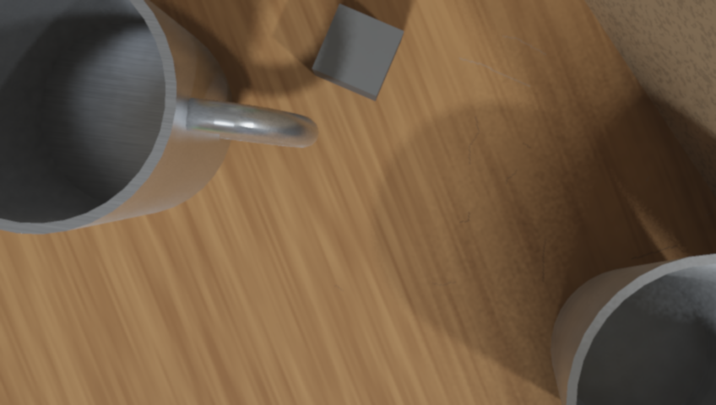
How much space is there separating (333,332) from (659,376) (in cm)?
12.9

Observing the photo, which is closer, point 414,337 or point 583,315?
point 583,315

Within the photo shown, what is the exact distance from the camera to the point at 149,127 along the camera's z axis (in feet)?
1.174

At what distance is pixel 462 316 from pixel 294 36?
0.129 m

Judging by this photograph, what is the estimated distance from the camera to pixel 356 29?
1.098ft

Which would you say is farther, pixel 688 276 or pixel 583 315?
pixel 688 276

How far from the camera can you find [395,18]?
0.360m

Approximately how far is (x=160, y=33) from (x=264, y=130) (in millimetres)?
41

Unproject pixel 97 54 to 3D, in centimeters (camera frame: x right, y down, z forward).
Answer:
(-10.1, -5.8, 35.7)

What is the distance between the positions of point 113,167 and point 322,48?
0.096 metres

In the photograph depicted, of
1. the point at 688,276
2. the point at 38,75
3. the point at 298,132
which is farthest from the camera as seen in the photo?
the point at 38,75

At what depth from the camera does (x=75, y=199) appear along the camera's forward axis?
0.338m

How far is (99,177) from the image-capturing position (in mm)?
359

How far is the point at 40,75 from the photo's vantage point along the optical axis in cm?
34.8

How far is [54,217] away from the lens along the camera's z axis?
0.279 m

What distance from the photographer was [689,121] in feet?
1.104

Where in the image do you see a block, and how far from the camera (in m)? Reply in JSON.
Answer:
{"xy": [357, 52], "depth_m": 0.335}

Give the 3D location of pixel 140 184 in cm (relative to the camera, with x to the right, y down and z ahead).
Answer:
(-5.9, -0.5, 25.0)
